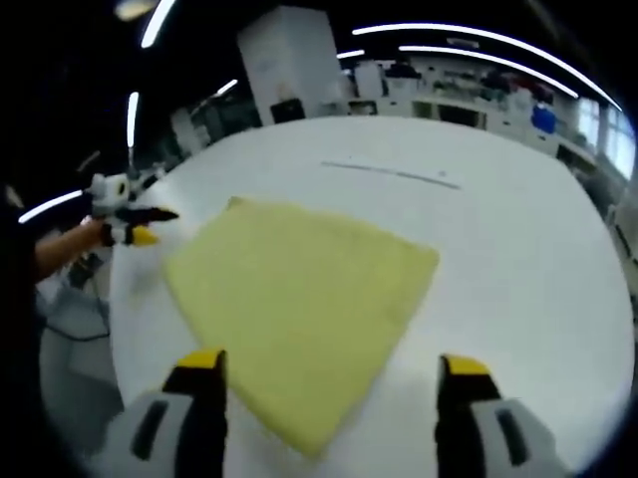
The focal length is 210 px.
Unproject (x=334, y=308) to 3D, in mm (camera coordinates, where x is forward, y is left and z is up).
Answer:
(177, -6, -45)

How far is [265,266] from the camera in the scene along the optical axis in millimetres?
231

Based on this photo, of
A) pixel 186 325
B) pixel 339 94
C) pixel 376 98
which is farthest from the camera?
pixel 339 94

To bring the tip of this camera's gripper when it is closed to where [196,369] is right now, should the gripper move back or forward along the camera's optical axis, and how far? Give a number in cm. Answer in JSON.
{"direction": "back", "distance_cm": 5.3}

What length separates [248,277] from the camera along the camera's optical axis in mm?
227

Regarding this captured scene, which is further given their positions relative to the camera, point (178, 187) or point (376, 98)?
point (376, 98)

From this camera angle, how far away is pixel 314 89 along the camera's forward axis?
221.7 cm

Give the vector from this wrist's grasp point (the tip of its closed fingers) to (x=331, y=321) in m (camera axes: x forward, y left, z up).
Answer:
(0.042, 0.008, 0.001)

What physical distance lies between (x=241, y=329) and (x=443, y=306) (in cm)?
18.8

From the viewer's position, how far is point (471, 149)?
0.397 metres

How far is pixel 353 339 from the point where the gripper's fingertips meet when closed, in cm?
3.0

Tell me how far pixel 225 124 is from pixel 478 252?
5819 mm

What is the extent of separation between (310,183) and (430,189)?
0.207m

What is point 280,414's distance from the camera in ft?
0.407

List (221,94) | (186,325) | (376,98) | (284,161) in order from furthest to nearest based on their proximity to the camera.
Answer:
(221,94) → (376,98) → (284,161) → (186,325)

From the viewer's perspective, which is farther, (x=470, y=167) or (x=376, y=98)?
(x=376, y=98)

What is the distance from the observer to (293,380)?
0.143 meters

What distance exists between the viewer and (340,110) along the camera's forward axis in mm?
2364

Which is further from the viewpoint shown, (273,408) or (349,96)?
(349,96)

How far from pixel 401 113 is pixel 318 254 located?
2.270 metres

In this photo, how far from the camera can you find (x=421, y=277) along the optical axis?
0.595ft

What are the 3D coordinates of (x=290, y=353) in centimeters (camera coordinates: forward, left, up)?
(16.0, 3.1, -8.2)

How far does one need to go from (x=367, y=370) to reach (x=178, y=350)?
0.205 meters

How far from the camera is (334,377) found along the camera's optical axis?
0.139 meters

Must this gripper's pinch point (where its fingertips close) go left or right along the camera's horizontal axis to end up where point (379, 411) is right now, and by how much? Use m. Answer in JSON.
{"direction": "right", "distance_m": 0.025}

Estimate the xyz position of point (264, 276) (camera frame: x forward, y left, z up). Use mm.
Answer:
(221, 69, -23)

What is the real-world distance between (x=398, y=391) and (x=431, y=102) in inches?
94.62
